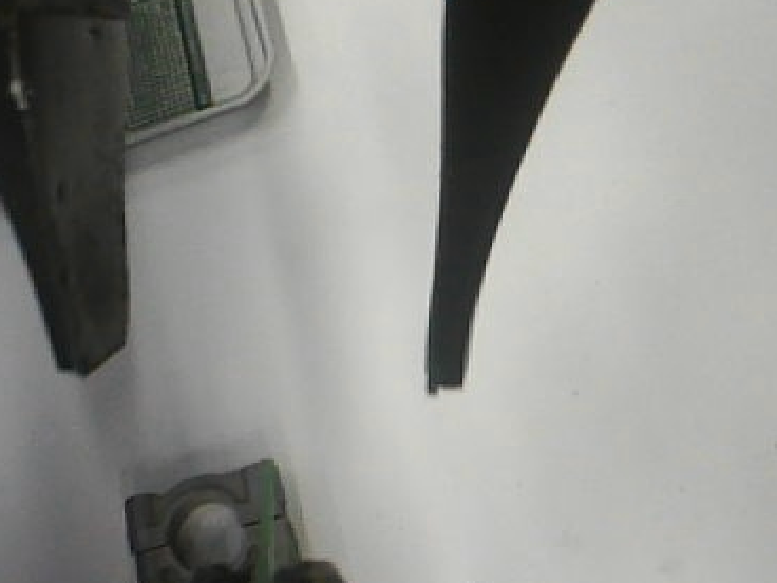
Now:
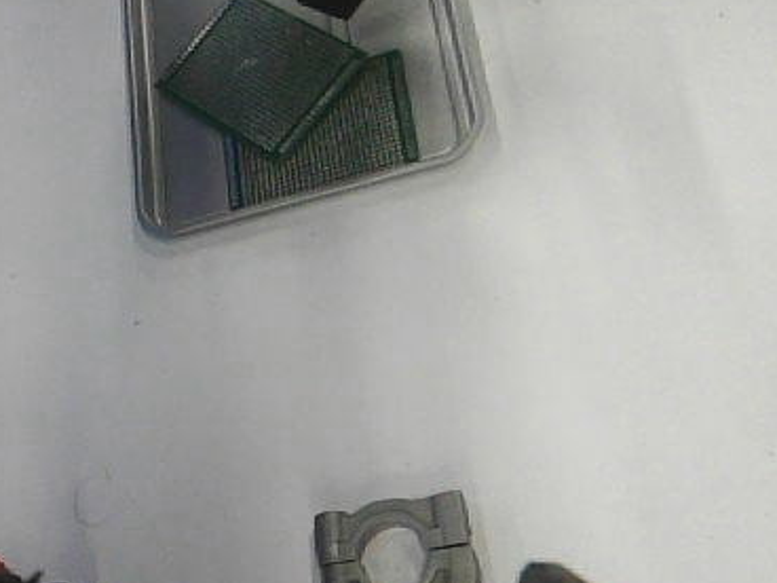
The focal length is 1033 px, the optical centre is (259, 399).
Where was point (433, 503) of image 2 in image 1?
[245, 477]
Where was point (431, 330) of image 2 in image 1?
[236, 289]
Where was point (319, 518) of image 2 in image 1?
[130, 502]
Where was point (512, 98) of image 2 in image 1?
[306, 30]
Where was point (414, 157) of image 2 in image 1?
[207, 102]
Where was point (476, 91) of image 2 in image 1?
[268, 26]
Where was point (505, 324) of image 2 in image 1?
[311, 276]
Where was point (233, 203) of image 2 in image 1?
hidden
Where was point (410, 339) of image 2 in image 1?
[215, 300]
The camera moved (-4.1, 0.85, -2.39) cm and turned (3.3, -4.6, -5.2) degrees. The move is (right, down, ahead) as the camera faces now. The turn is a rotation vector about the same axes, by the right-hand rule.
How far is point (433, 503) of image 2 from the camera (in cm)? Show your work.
In image 1: (245, 477)
Lens distortion: small
Without the rotation = (245, 477) rotated by (-3.3, 4.6, 5.2) degrees = (318, 539)
Disparity in x = 318 - 433 = -115 px
Pixels from centre = 318 - 259 = 59 px
Depth = (focal length × move right - pixels from centre × move ahead) / disparity = (1033 × (-4.1) - 59 × (-2.39)) / (-115) = (-4235.3 - (-141.01)) / (-115) = -4094.29 / (-115) = 35.6 cm
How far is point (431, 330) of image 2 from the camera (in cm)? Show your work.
In image 1: (236, 289)
Lens distortion: small
Without the rotation = (236, 289) rotated by (-3.3, 4.6, 5.2) degrees = (326, 351)
Disparity in x = 326 - 431 = -105 px
Pixels from centre = 326 - 259 = 67 px
Depth = (focal length × move right - pixels from centre × move ahead) / disparity = (1033 × (-4.1) - 67 × (-2.39)) / (-105) = (-4235.3 - (-160.13)) / (-105) = -4075.17 / (-105) = 38.8 cm
